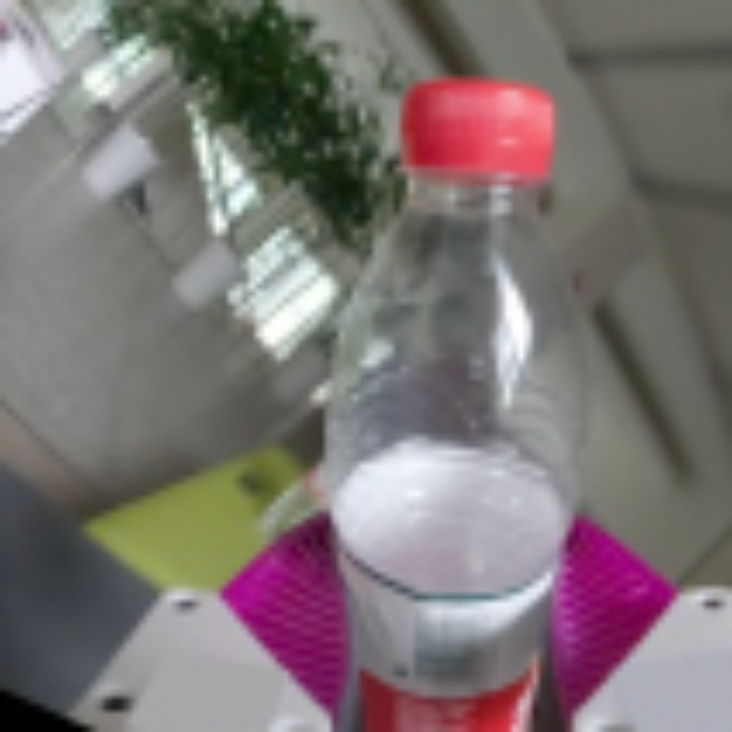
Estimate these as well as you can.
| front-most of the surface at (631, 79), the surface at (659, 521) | The surface at (631, 79). |
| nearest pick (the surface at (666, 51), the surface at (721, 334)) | The surface at (666, 51). |
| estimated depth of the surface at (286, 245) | 5.37 meters. |
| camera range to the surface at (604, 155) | 4.28 meters. |
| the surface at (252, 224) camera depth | 5.27 meters. |
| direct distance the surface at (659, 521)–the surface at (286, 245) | 6.29 meters. |
